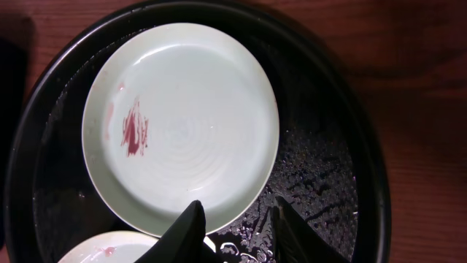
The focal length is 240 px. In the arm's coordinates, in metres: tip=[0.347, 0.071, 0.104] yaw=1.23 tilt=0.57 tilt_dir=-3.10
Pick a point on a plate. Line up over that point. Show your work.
Plate: at (180, 130)
Going straight down, the gripper lands at: (259, 186)
Error right in the picture ≈ -0.074 m
Error up in the picture ≈ 0.046 m
Picture right, in the arm's axes = (cos(yaw), sin(yaw)) = (cos(1.23), sin(1.23)) = (0.334, 0.942)
Picture up, in the arm's axes = (-sin(yaw), cos(yaw)) = (-0.942, 0.334)
Move = error right × picture right + error up × picture up = -0.074 × (0.334, 0.942) + 0.046 × (-0.942, 0.334) = (-0.068, -0.054) m
Target = tip + move = (0.347, 0.071) + (-0.068, -0.054) = (0.279, 0.017) m
Length of the move = √((-0.068)² + (-0.054)²) = 0.087 m
Already lined up (within 0.02 m)? 0.087 ≥ 0.02, so no
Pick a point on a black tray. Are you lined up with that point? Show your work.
Black tray: at (328, 171)
Going straight down, the gripper lands at: (259, 186)
Error right in the picture ≈ 0.054 m
Error up in the picture ≈ 0.012 m
Picture right, in the arm's axes = (cos(yaw), sin(yaw)) = (cos(1.23), sin(1.23)) = (0.334, 0.942)
Picture up, in the arm's axes = (-sin(yaw), cos(yaw)) = (-0.942, 0.334)
Move = error right × picture right + error up × picture up = 0.054 × (0.334, 0.942) + 0.012 × (-0.942, 0.334) = (0.007, 0.055) m
Target = tip + move = (0.347, 0.071) + (0.007, 0.055) = (0.354, 0.126) m
Length of the move = √(0.007² + 0.055²) = 0.055 m
Lined up (within 0.02 m)? 0.055 ≥ 0.02, so no
